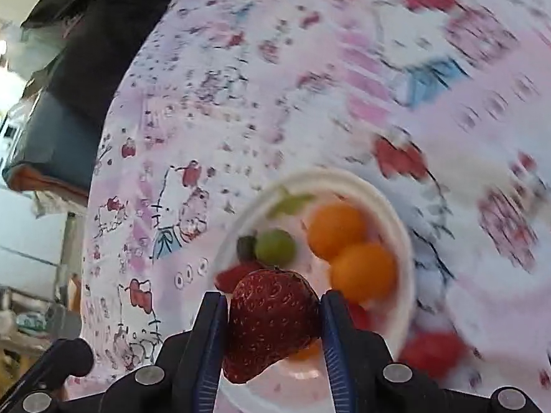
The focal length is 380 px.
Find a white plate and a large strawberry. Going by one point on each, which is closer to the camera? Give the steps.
White plate: at (290, 396), depth ≈ 26.0 cm
Large strawberry: at (273, 306), depth ≈ 11.8 cm
Comparison: 11.8 < 26.0
Answer: large strawberry
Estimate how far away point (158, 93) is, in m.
0.580
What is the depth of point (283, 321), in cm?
11.7
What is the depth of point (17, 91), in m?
2.538
